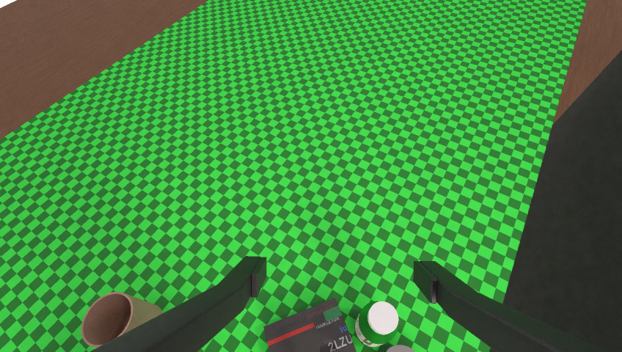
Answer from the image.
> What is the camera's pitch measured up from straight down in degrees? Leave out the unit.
33
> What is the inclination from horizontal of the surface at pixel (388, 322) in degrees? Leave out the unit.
0
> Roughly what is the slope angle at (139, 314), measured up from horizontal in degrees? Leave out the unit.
89
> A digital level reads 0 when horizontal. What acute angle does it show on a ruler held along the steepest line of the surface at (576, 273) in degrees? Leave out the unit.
90
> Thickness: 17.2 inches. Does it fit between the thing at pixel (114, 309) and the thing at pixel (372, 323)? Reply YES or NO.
NO.
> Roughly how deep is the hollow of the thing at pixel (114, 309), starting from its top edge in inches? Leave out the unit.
3.0
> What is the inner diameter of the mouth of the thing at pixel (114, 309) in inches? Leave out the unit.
2.3
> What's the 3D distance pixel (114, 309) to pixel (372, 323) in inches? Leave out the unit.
14.0
